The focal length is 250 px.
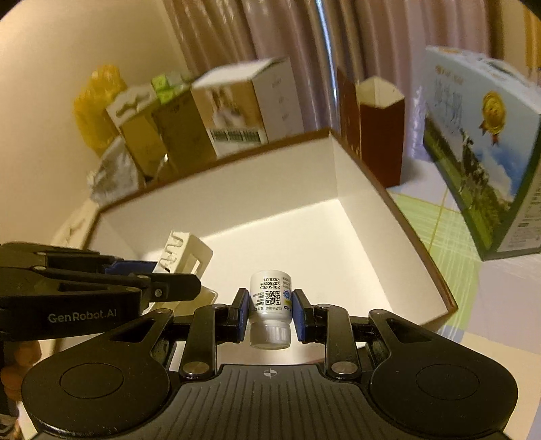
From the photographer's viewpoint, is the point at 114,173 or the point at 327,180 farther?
the point at 114,173

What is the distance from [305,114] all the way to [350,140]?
1120 mm

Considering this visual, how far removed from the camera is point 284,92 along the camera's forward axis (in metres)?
0.39

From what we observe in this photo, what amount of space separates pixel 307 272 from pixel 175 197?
0.20m

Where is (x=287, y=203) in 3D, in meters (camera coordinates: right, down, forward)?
(0.025, -0.043, 0.358)

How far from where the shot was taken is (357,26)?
800mm

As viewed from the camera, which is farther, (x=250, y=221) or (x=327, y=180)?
(x=250, y=221)

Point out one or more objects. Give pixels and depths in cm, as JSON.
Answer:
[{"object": "small white bottle", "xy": [270, 304], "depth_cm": 12.3}]

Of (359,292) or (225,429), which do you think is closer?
(225,429)

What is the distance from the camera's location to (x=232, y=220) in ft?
1.20

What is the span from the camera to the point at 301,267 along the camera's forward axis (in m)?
0.31

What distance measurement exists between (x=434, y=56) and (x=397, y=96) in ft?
0.41

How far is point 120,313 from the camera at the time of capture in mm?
92

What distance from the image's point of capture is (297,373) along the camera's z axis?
5.6 cm

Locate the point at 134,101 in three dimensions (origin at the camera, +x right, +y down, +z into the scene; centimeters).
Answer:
(-74.5, -72.8, 110.6)

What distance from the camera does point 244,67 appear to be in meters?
0.36

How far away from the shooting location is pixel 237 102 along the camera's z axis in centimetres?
35.7

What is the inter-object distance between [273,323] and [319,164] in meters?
0.25
